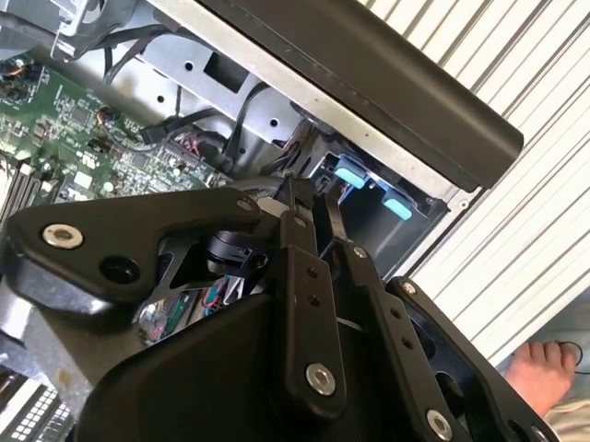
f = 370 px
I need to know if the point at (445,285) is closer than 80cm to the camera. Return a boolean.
true
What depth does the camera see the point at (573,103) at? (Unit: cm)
Around 32.2cm.
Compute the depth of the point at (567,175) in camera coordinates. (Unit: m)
0.347m or so.
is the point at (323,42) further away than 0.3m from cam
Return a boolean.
false
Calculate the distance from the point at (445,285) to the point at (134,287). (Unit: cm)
approx 38.8cm
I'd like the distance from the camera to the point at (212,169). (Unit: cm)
The point at (212,169) sits about 32.9cm away.
